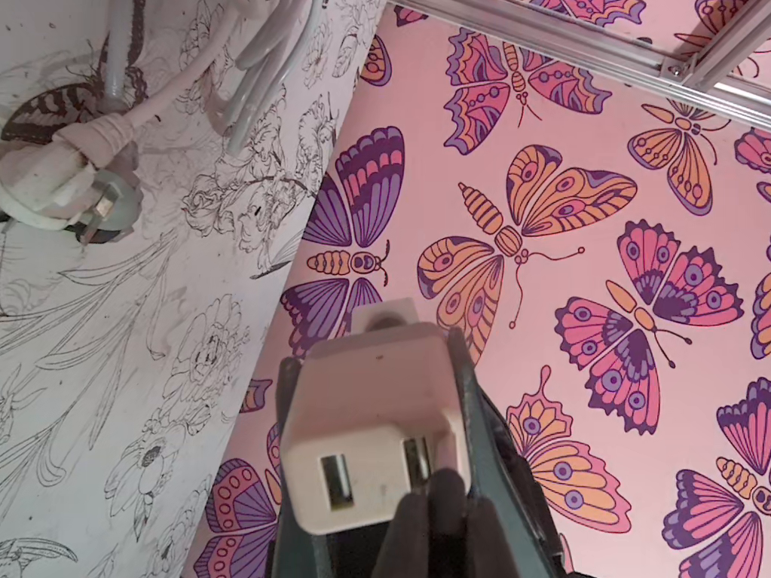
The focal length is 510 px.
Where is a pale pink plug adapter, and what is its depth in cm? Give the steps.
Pixel: (375, 414)
Opposite edges: (282, 433), (458, 397)
Size in the image = sqrt((458 - 282)^2 + (433 - 397)^2) = 180 px
Actual size ≈ 4.0 cm
Distance from the camera = focal length * actual size / size in the image = 510 * 4.0 / 180 = 11.3 cm
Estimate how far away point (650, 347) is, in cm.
62.3
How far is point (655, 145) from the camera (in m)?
0.66
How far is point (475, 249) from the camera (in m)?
0.64
